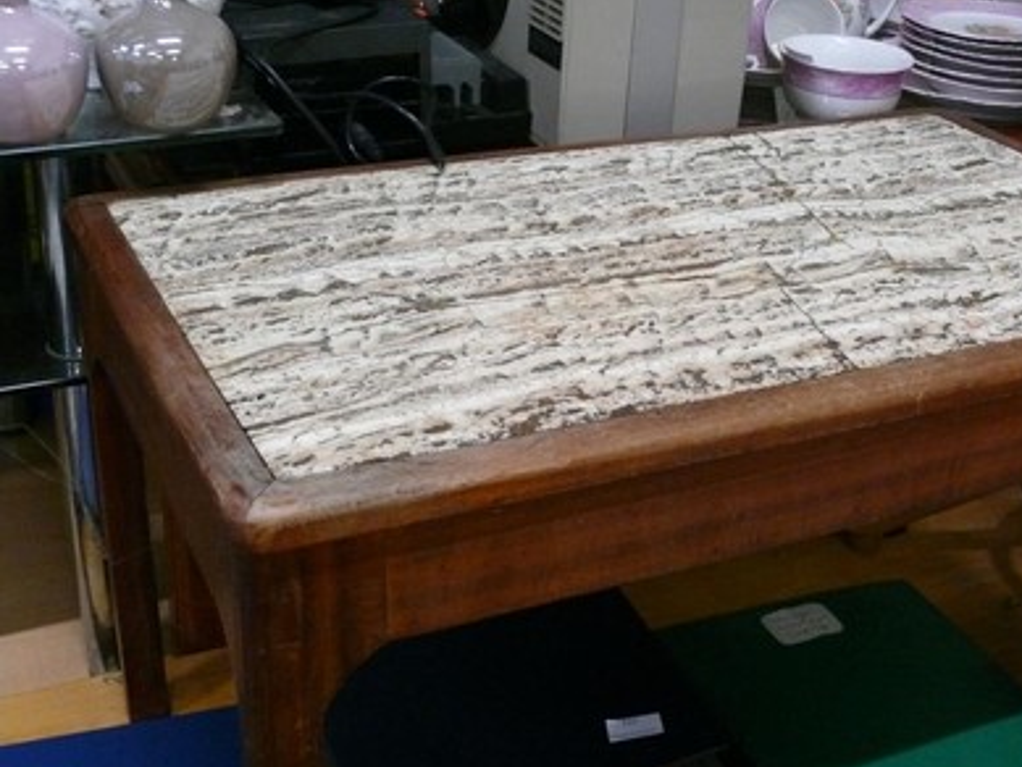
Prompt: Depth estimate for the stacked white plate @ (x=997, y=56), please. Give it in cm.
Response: 215.6 cm.

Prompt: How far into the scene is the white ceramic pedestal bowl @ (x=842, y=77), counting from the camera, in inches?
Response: 82.3 in.

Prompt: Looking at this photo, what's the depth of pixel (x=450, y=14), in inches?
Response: 86.3 in.

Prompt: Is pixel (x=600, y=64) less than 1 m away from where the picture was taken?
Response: No.

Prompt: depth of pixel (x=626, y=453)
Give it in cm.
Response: 148.8 cm.

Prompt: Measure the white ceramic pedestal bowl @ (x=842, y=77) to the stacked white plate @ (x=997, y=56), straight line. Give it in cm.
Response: 17.1 cm.

